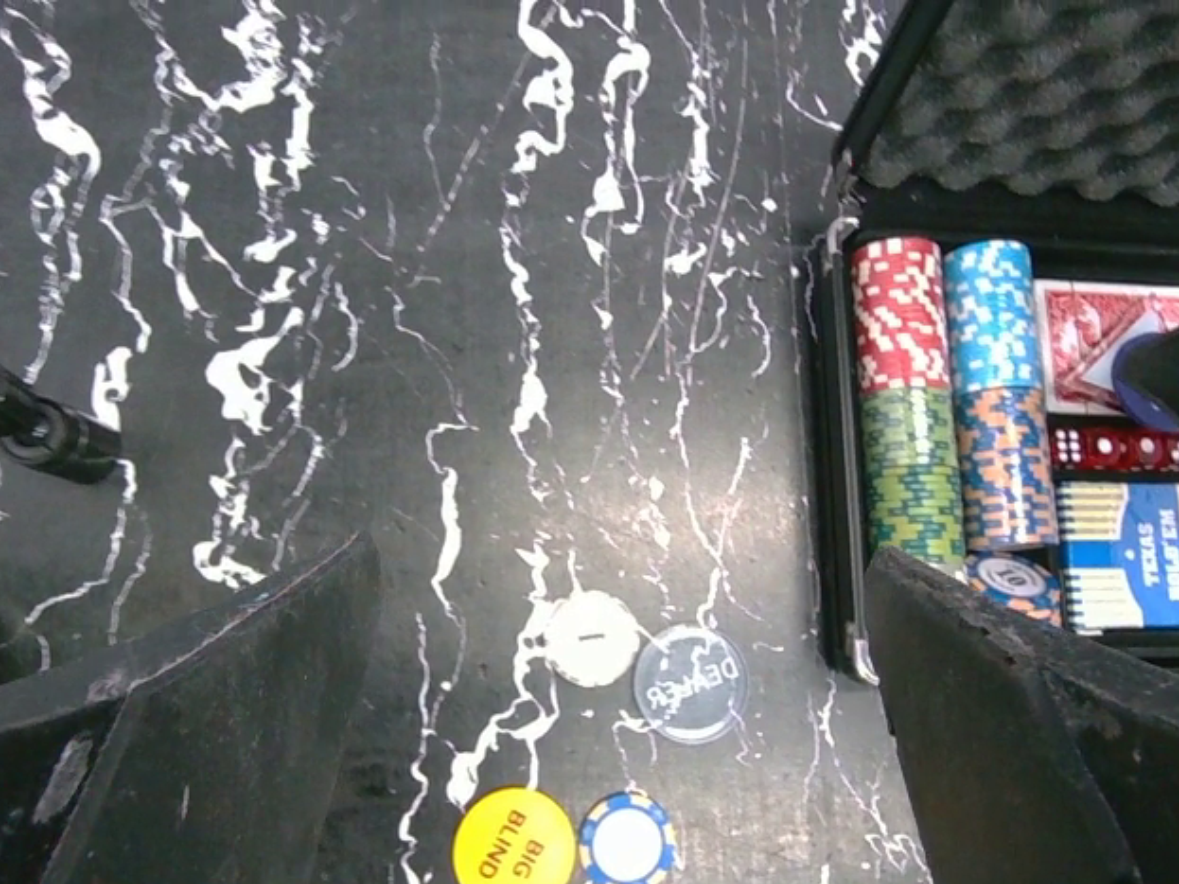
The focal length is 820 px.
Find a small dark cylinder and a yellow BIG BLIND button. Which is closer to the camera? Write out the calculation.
Small dark cylinder: pixel (27, 421), depth ≈ 29.2 cm
Yellow BIG BLIND button: pixel (513, 845), depth ≈ 33.1 cm
Compare the depths: 29.2 < 33.1
Answer: small dark cylinder
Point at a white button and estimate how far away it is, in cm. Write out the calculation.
Position in the image: (591, 636)
Endpoints: (544, 638), (644, 638)
Size in pixels = 644 - 544 = 100 px
Actual size ≈ 4.3 cm
Distance = focal length * actual size / size in pixels = 820 * 4.3 / 100 = 35.3 cm
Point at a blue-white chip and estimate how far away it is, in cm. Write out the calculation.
Position in the image: (629, 843)
Endpoints: (581, 855), (673, 832)
Size in pixels = sqrt((673 - 581)^2 + (855 - 832)^2) = 95 px
Actual size ≈ 3.9 cm
Distance = focal length * actual size / size in pixels = 820 * 3.9 / 95 = 33.7 cm
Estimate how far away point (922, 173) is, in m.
0.36
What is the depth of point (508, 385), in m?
0.37
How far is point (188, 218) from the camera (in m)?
0.36
